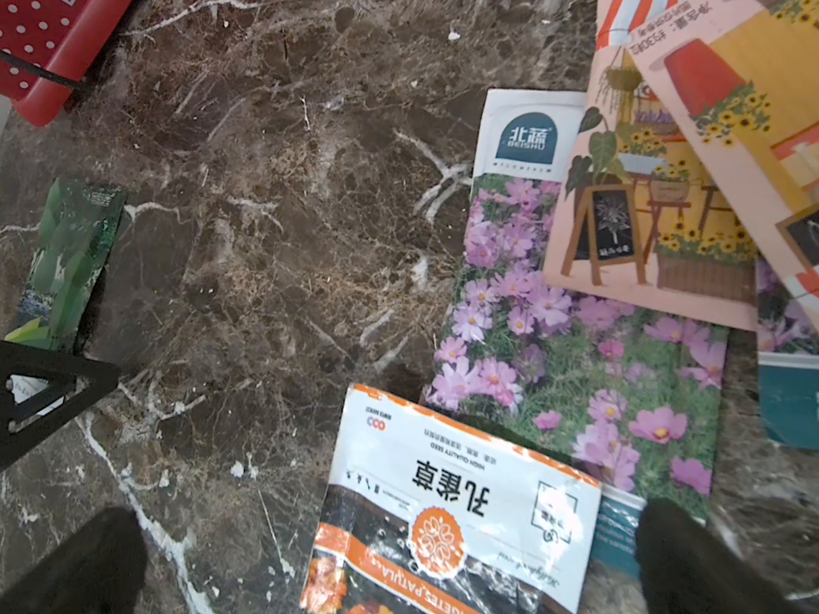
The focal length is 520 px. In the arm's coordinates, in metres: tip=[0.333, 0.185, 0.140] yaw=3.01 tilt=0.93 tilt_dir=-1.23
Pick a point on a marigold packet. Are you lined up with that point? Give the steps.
Marigold packet: at (448, 562)
Going straight down, the gripper lands at: (558, 482)
Gap right in the picture ≈ -0.047 m
Gap up in the picture ≈ -0.029 m
Picture right, in the arm's axes = (cos(yaw), sin(yaw)) = (cos(3.01), sin(3.01)) = (-0.991, 0.131)
Picture up, in the arm's axes = (-sin(yaw), cos(yaw)) = (-0.131, -0.991)
Move = gap right × picture right + gap up × picture up = -0.047 × (-0.991, 0.131) + (-0.029) × (-0.131, -0.991) = (0.050, 0.023) m
Target = tip + move = (0.333, 0.185) + (0.050, 0.023) = (0.383, 0.208) m
Distance to move = √(0.050² + 0.023²) = 0.055 m
Lined up (within 0.02 m)? 0.055 ≥ 0.02, so no
